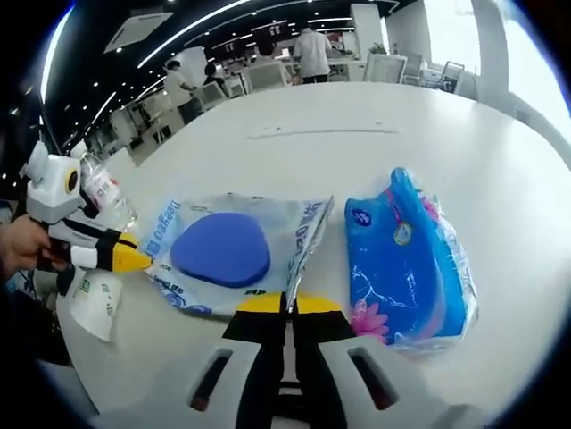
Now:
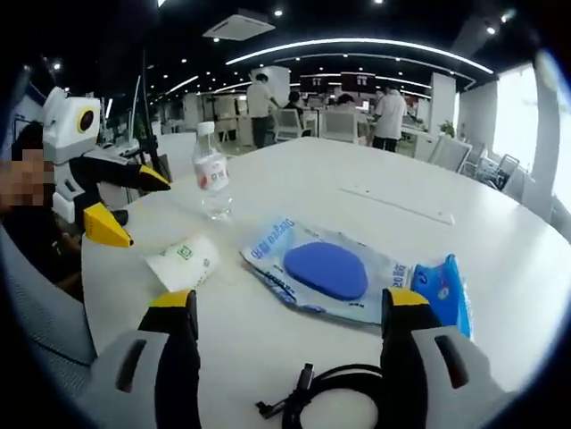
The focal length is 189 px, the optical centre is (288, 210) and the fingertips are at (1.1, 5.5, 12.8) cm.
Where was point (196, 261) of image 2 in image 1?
[96, 290]
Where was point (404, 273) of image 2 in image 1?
[316, 216]
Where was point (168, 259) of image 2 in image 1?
[78, 299]
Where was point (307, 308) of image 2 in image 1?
[193, 310]
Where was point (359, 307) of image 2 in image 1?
[259, 294]
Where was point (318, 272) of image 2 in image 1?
[206, 257]
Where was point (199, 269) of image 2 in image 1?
[102, 297]
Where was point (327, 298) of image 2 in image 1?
[219, 289]
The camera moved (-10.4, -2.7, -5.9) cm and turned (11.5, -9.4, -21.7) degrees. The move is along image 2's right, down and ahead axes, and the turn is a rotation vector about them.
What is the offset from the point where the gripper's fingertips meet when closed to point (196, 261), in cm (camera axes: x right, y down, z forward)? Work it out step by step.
Same point in image 1: (96, 290)
Lens distortion: too large to triangulate
Depth ≈ 18.9 cm
Right of the camera ≈ -10.3 cm
Down from the camera ≈ 5.7 cm
Offset = (right, down, depth) − fingertips = (-10.3, 5.7, 18.9) − (1.1, 5.5, 12.8) = (-11.4, 0.2, 6.1) cm
Between the fingers? no
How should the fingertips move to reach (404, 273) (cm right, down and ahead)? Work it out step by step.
Same point in image 1: (316, 216)
Lens distortion: too large to triangulate
Depth ≈ 19.4 cm
Right of the camera ≈ 14.5 cm
Down from the camera ≈ 7.9 cm
Offset = (right, down, depth) − fingertips = (14.5, 7.9, 19.4) − (1.1, 5.5, 12.8) = (13.4, 2.4, 6.6) cm
Between the fingers? no
